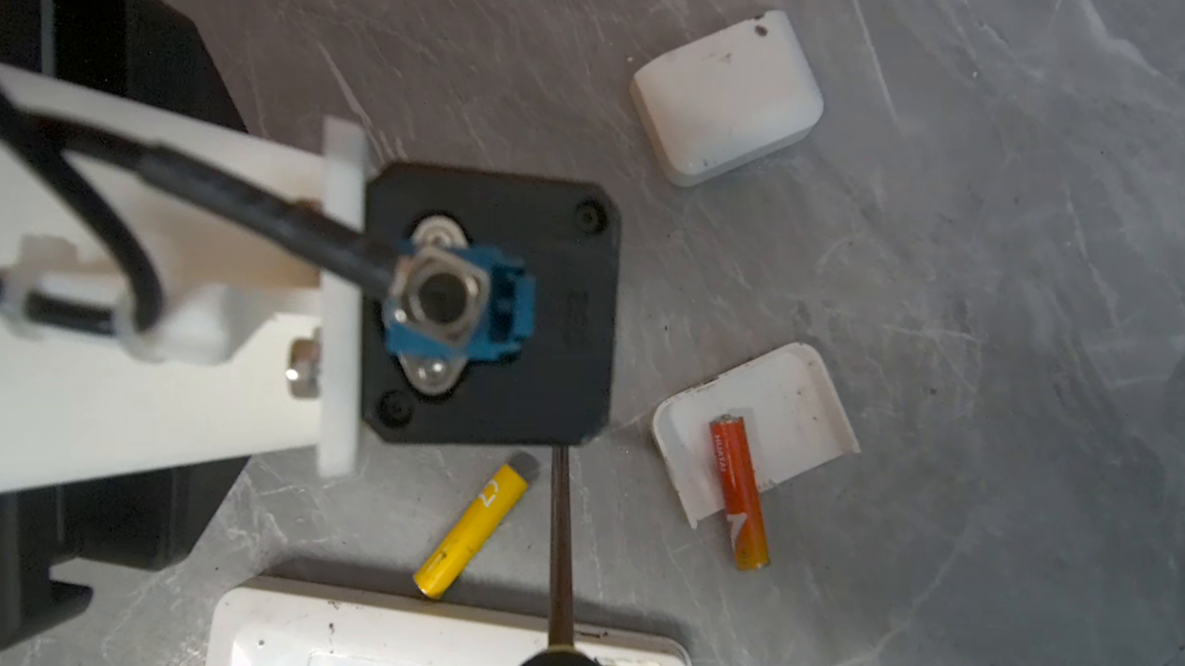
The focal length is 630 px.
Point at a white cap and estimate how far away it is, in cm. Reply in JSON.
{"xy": [727, 98], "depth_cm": 19.7}
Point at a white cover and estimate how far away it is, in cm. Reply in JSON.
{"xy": [790, 405], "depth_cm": 19.7}
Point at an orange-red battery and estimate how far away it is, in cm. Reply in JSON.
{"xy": [738, 492], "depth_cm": 18.8}
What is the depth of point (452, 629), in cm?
17.8
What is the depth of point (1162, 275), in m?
0.205
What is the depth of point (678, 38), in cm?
21.1
